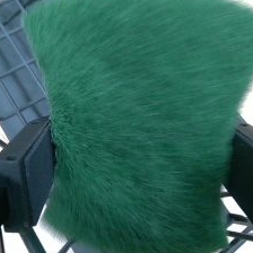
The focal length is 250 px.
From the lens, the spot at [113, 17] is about 77 millimetres away.
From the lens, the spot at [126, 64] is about 77 millimetres away.
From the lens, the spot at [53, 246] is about 167 millimetres away.
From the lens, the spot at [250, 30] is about 71 millimetres away.
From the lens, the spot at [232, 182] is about 85 millimetres away.
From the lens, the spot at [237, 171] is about 82 millimetres away.
